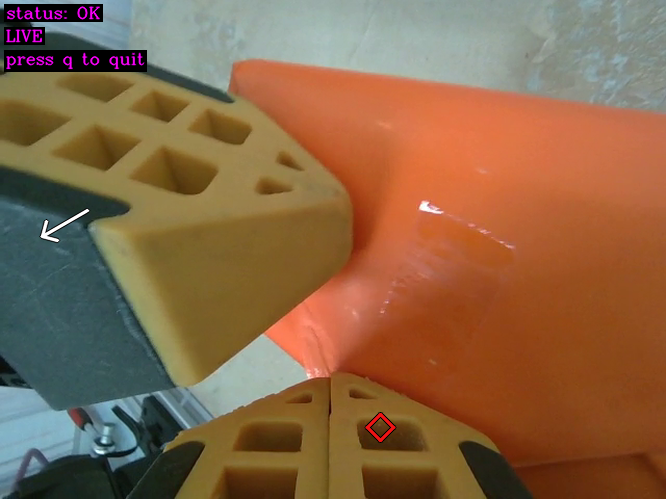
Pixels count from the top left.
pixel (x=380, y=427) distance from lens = 7.2 cm
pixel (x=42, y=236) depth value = 5.0 cm
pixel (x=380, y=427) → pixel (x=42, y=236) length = 6.0 cm
